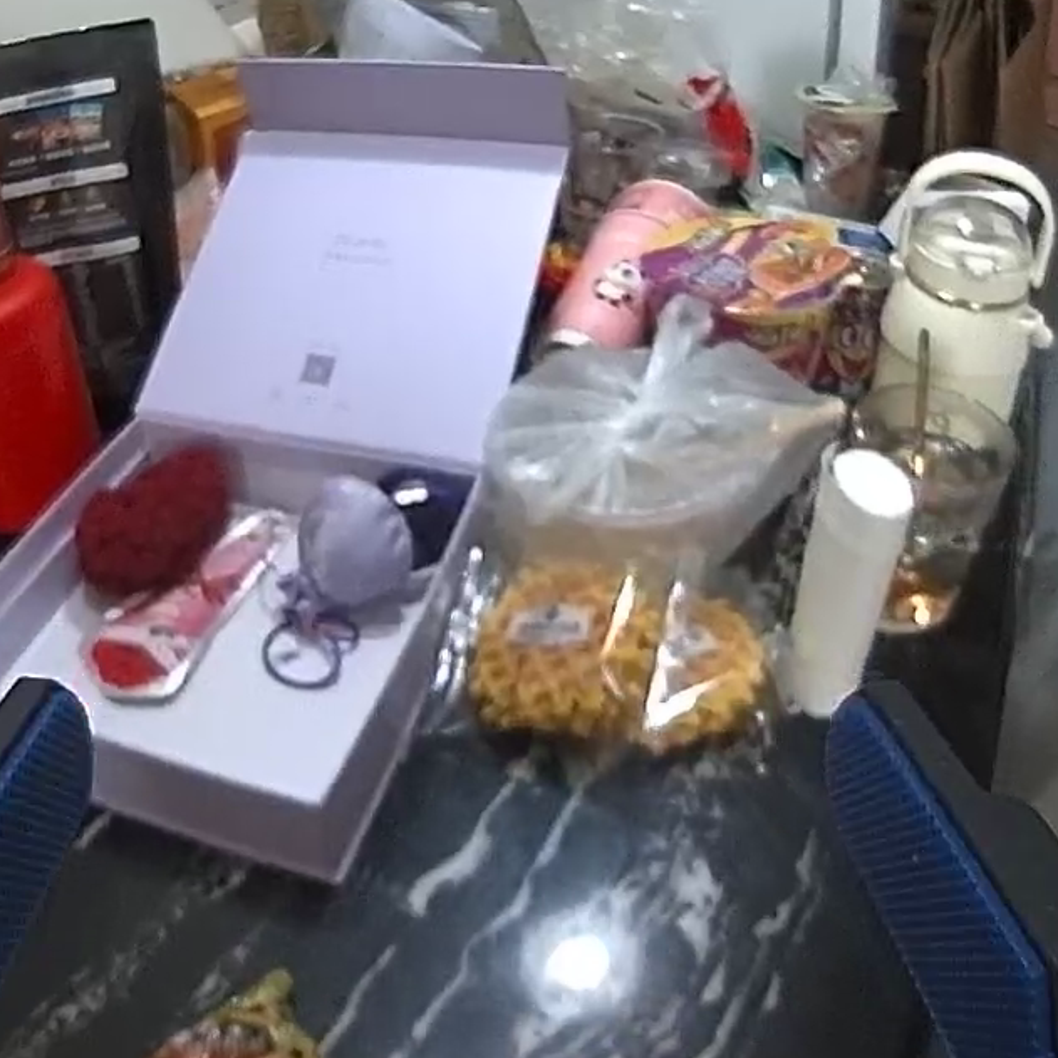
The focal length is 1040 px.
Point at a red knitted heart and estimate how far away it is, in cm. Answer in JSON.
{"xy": [151, 513], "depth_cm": 52.9}
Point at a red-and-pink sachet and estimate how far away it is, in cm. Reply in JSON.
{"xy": [181, 622], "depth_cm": 51.7}
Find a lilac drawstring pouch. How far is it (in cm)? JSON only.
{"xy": [352, 555], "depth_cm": 50.8}
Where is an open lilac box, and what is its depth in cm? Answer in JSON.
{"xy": [240, 807], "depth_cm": 39.2}
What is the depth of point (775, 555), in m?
0.557
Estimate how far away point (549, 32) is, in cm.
85.4
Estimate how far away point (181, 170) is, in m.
0.793
